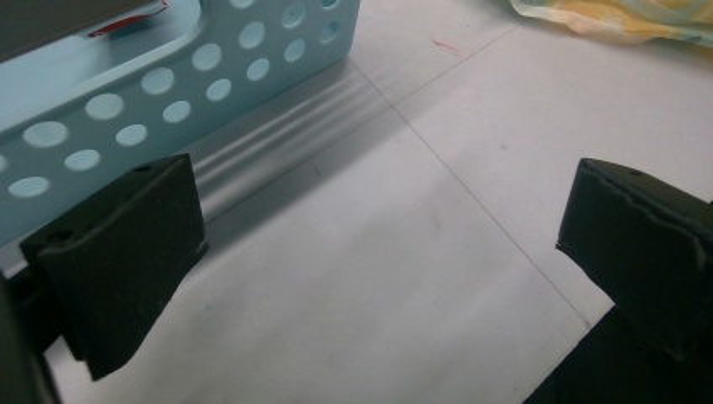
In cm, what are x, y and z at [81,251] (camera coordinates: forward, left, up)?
(4.8, 3.6, -0.7)

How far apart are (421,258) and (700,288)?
8.0 cm

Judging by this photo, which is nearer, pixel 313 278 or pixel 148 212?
pixel 148 212

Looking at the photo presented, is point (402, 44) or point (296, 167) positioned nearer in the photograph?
point (296, 167)

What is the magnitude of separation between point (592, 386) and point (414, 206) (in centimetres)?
8.0

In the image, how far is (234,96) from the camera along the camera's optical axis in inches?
4.93

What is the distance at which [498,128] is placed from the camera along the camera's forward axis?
0.148 meters

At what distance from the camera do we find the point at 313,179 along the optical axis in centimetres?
13.2

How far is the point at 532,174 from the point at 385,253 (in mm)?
67

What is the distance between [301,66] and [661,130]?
154 mm

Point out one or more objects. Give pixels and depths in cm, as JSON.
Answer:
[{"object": "apron", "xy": [621, 21], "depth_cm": 16.9}, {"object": "basket wall", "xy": [169, 93], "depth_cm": 10.4}]

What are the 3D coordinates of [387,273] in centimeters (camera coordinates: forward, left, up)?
(12.2, -1.1, -2.4)

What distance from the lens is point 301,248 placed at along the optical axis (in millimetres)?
122

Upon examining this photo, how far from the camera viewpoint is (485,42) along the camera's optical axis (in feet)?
0.536

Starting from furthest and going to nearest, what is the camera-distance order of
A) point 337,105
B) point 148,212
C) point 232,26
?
point 337,105
point 232,26
point 148,212

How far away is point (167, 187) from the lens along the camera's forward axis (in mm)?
66

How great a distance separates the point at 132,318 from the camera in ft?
0.191

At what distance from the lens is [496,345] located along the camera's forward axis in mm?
117
